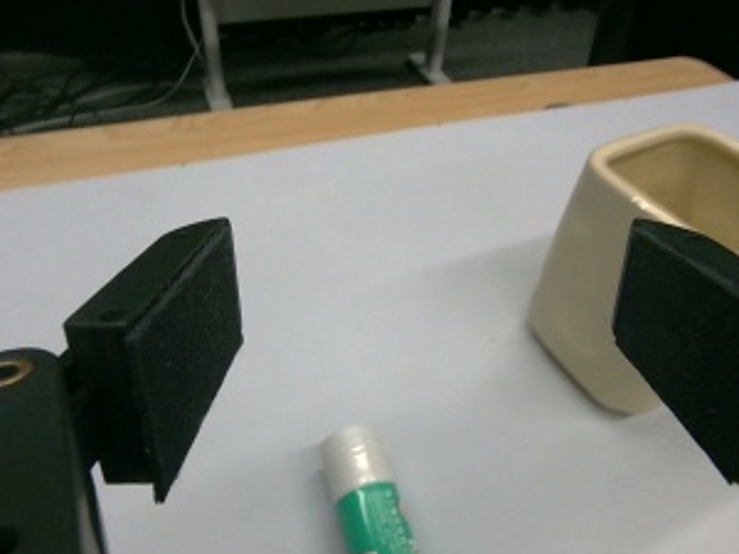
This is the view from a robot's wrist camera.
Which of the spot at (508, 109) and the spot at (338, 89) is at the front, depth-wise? The spot at (508, 109).
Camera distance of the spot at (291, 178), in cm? 38.1 cm.
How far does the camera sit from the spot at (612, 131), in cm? 45.6 cm.
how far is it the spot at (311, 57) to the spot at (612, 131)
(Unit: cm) 177.7 cm.
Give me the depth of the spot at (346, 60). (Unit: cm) 202.1 cm.
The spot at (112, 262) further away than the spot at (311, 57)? No.
